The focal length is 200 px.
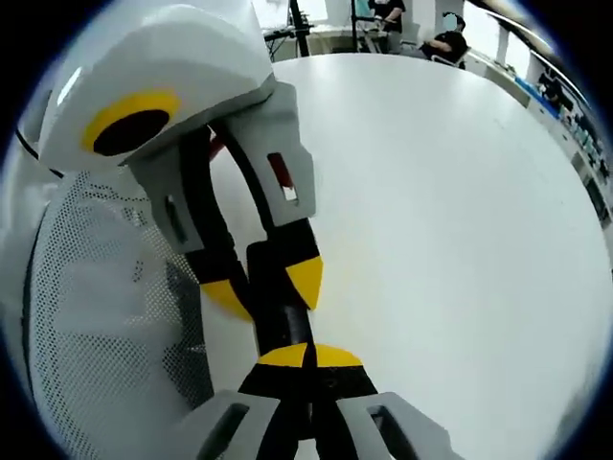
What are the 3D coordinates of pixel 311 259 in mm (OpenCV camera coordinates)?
(2, 8, 111)

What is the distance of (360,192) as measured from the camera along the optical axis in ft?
0.59

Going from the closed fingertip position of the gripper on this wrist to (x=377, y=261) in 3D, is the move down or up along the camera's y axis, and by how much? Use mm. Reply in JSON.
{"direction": "up", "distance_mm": 43}

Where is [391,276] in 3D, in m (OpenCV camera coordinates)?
(0.064, 0.024, 0.146)

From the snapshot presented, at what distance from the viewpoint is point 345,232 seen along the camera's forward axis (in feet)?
0.54

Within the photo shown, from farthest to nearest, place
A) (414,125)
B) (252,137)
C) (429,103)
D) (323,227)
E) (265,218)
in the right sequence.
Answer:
(429,103) → (414,125) → (323,227) → (265,218) → (252,137)

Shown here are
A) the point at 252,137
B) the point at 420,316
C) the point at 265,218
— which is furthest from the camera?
the point at 420,316

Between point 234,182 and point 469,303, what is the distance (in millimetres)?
261

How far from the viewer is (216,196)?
0.661ft

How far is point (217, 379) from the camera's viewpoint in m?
0.13

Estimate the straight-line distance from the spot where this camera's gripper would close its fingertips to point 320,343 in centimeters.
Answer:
1.6

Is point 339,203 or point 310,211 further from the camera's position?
point 339,203

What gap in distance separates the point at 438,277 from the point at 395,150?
5.81 inches

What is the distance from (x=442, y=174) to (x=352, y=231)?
5.12 inches

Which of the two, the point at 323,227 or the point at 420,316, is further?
the point at 323,227

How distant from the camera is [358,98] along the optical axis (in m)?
0.26

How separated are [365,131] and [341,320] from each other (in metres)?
0.22

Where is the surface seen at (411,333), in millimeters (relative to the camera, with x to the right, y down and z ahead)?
(76, 65, 126)

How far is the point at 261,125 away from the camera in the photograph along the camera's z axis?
0.239 ft

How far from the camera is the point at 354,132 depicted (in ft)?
0.72

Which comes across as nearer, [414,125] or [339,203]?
[339,203]

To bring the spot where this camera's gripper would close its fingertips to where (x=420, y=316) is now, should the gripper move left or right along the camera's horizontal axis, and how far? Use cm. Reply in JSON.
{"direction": "right", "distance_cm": 7.4}

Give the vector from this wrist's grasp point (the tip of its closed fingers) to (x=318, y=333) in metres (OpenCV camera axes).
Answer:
(-0.004, 0.008, 0.009)

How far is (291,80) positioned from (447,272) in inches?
17.85

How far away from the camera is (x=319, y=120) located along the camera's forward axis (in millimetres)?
239

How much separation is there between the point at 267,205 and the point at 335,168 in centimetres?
13.0

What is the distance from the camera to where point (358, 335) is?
0.432 ft
